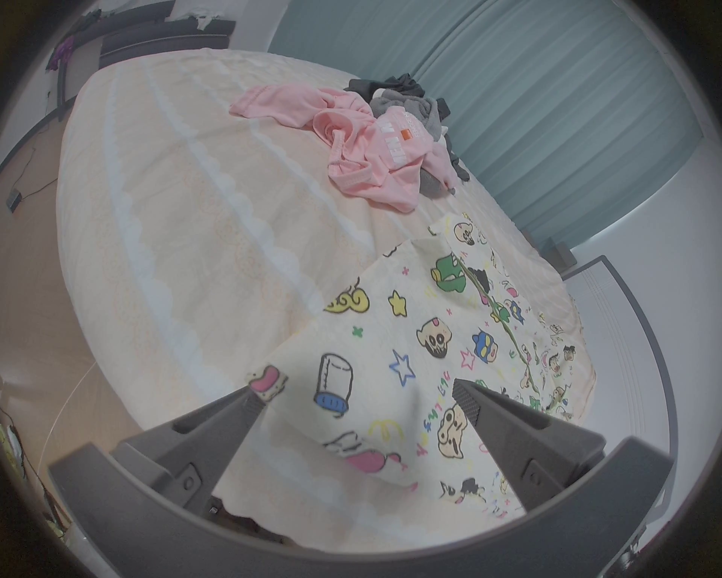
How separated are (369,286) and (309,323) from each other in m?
0.055

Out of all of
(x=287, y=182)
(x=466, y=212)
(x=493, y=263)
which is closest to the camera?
(x=287, y=182)

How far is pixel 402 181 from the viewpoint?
0.816ft

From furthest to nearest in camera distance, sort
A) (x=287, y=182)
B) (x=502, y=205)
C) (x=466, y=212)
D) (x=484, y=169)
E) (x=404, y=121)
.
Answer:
(x=502, y=205)
(x=484, y=169)
(x=466, y=212)
(x=404, y=121)
(x=287, y=182)

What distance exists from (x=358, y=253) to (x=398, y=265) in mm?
37

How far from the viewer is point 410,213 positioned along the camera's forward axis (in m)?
0.249

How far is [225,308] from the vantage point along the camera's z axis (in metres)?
0.094

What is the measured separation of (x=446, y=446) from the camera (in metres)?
0.122

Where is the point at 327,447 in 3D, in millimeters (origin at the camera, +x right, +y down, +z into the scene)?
(-16, 80, 81)

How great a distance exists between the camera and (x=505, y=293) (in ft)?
0.983

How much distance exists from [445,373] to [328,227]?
0.164m

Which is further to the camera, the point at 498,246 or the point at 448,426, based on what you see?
the point at 498,246

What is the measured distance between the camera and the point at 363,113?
0.795 ft

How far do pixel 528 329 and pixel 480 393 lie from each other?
0.345 meters

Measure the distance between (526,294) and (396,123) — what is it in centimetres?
51.4

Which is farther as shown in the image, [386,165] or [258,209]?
[386,165]

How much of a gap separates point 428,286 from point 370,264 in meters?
0.066

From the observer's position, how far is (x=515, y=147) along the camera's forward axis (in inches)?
35.22

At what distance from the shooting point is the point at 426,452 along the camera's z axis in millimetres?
112

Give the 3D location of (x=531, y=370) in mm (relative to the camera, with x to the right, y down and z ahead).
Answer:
(295, 140, 250)

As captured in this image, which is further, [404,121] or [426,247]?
[404,121]

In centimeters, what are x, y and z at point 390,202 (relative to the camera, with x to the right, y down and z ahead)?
(3.7, -10.1, 21.5)

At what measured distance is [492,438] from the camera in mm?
52
